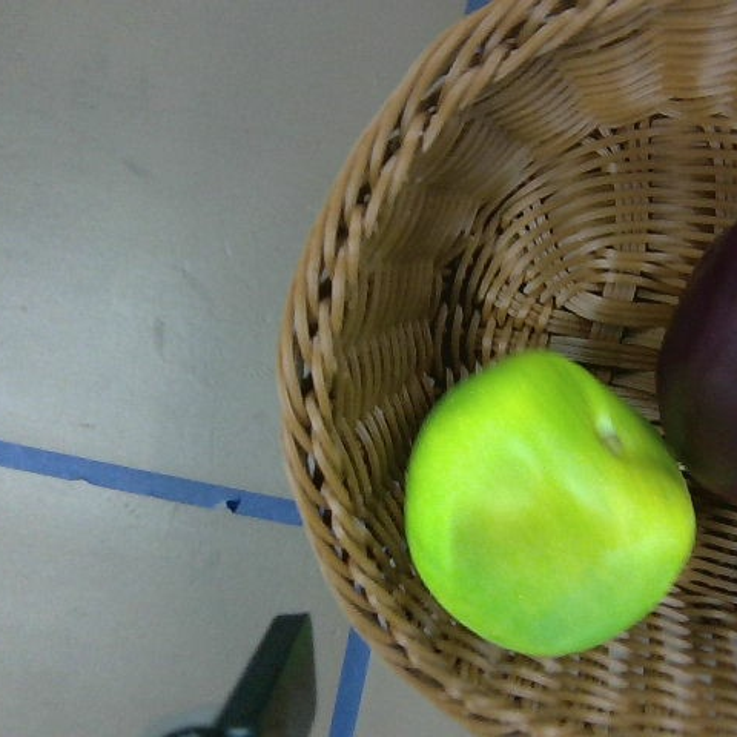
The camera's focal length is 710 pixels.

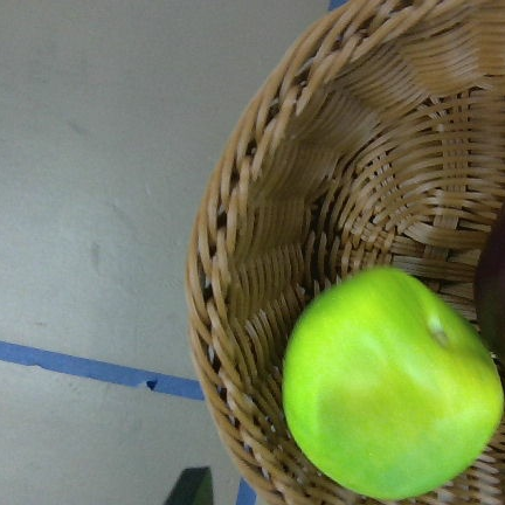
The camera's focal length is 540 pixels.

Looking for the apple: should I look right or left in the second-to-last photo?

Right

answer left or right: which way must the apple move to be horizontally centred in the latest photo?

Left

